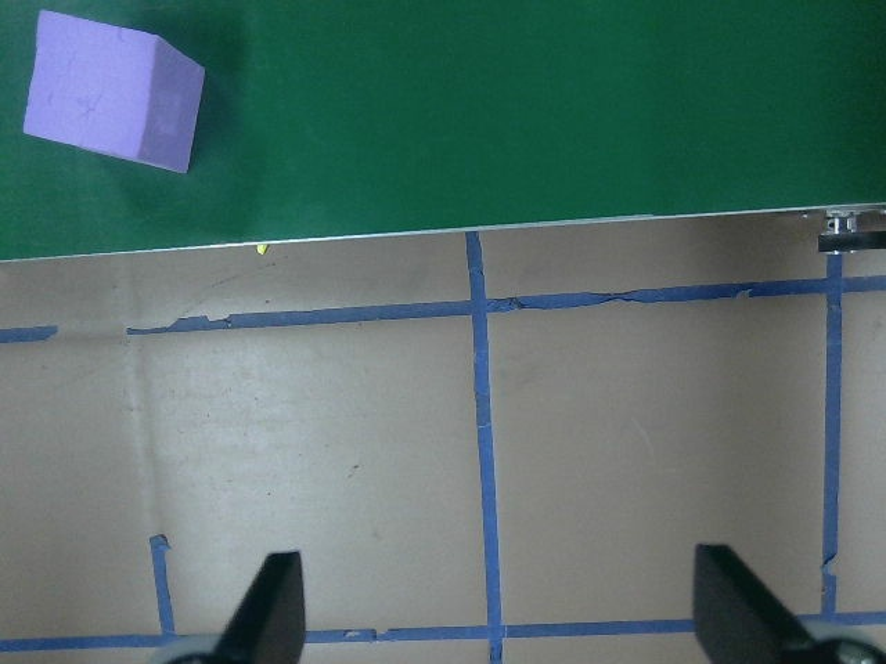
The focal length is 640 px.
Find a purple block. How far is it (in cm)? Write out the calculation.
Position in the image: (115, 93)
Opposite edges: (100, 152), (127, 28)
Size in the image = √((127 - 100)² + (152 - 28)²) = 127 px
True size ≈ 6.3 cm
Distance = focal length × true size / size in the image = 640 × 6.3 / 127 = 31.7 cm
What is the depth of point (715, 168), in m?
0.35
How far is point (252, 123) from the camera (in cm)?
36.3
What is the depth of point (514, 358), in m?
0.45
